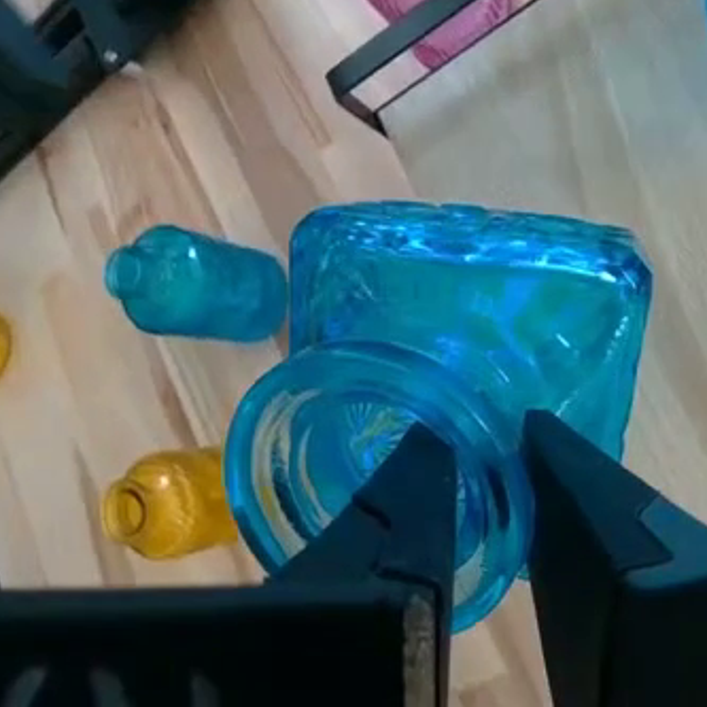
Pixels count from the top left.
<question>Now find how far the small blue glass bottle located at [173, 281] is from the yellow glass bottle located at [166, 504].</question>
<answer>Around 12.0 cm.</answer>
